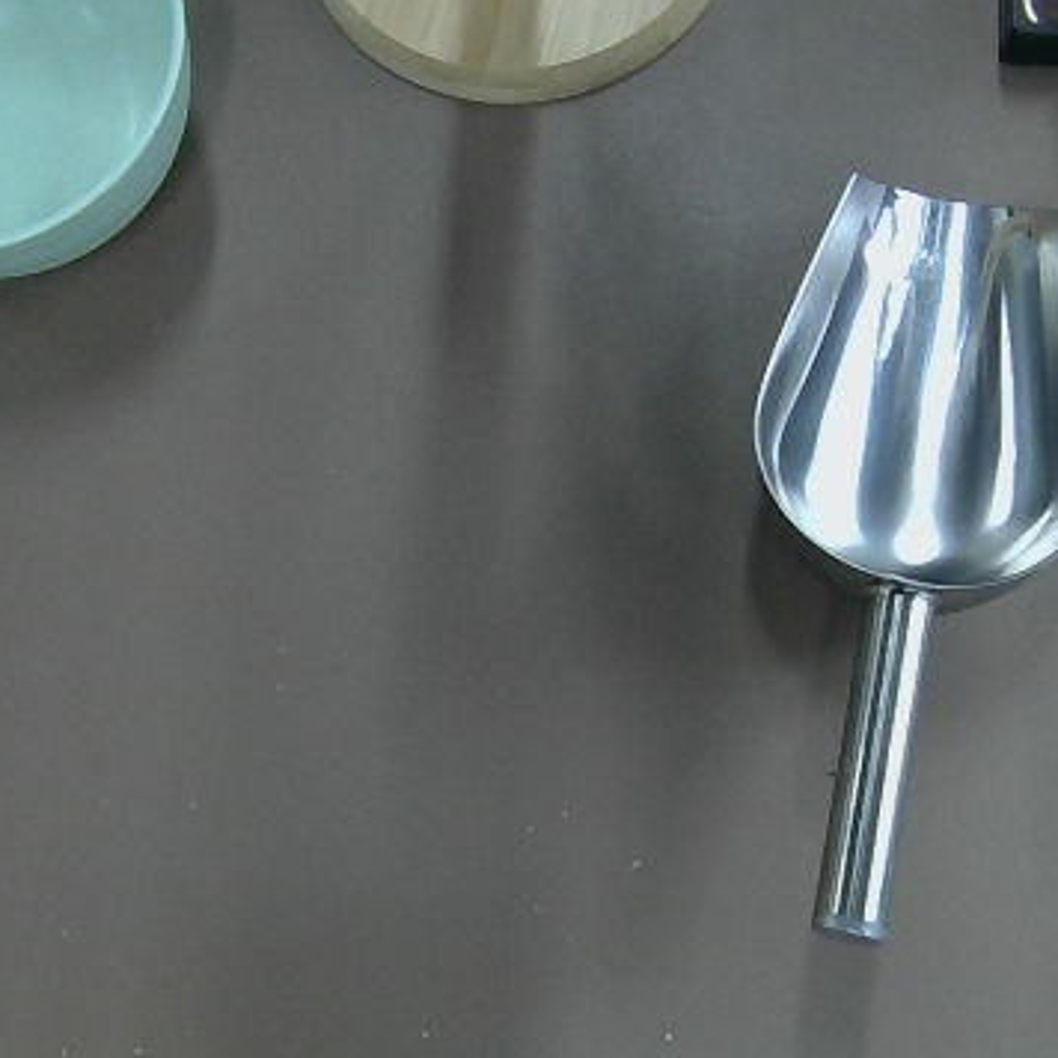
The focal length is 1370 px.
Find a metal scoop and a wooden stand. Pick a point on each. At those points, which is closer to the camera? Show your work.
Metal scoop: at (931, 405), depth ≈ 40.4 cm
Wooden stand: at (474, 19), depth ≈ 45.0 cm
Compare the depths: 40.4 < 45.0
Closer to the camera: metal scoop
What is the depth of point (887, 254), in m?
0.416
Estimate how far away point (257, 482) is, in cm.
43.4
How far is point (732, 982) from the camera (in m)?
0.395
